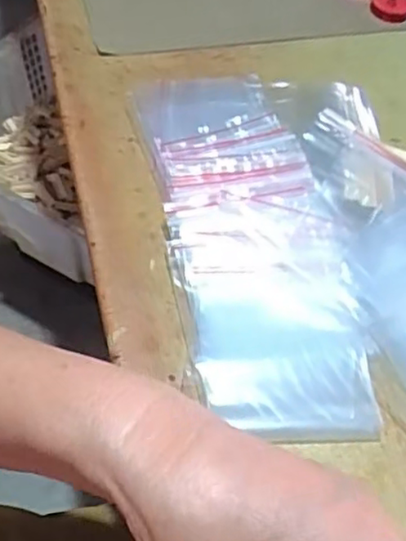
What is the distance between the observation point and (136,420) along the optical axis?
214 millimetres

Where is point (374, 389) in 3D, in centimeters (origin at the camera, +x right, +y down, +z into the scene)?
(8.5, 5.9, 31.5)

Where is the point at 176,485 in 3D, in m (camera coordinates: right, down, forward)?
(-0.009, 0.068, 0.200)

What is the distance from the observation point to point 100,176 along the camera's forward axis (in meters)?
0.383

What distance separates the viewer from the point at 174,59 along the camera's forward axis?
17.97 inches

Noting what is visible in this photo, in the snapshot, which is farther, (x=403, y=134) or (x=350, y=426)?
(x=403, y=134)

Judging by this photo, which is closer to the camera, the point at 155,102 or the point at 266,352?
the point at 266,352

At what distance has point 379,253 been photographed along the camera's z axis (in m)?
0.352

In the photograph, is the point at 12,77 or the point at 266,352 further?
the point at 12,77

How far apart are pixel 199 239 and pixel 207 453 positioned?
164 mm

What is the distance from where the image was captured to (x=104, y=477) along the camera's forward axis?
0.689 feet

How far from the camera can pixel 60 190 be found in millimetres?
1047

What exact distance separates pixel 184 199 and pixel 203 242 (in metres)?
0.030

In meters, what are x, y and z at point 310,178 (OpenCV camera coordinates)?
(0.063, -0.054, 0.382)

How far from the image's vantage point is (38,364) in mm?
242

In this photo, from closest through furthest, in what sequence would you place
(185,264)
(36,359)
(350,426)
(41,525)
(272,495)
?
(272,495), (36,359), (350,426), (185,264), (41,525)

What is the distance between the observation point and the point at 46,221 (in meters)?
0.910

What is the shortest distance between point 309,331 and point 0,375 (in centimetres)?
15.7

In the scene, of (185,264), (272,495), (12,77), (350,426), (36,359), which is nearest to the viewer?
(272,495)

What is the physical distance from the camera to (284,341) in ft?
1.058

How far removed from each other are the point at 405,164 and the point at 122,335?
205mm

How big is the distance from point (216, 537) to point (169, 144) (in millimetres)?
258

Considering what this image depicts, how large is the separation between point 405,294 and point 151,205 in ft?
0.494
